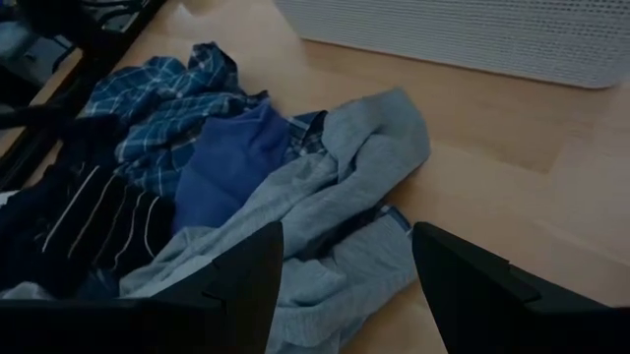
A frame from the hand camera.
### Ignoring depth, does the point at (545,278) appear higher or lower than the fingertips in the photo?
In the photo, the point at (545,278) appears lower than the fingertips.

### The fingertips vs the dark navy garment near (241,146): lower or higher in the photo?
The fingertips are lower in the photo.

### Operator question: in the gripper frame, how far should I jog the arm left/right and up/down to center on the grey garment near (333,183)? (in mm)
The in-plane displacement from the gripper axis to the grey garment near (333,183) amounts to 1 millimetre right and 37 millimetres down.

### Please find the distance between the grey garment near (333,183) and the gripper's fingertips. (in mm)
The fingertips are 144 millimetres from the grey garment near (333,183).

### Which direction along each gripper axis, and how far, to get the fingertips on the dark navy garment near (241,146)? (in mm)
Using the gripper's own axes, the move from the fingertips to the dark navy garment near (241,146) is 84 millimetres left, 22 millimetres down and 201 millimetres forward.

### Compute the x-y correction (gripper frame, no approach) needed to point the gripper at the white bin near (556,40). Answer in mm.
The sideways and vertical offset from the gripper's axis to the white bin near (556,40) is 163 millimetres right and 69 millimetres up.

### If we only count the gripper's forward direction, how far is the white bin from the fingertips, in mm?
155 millimetres more.

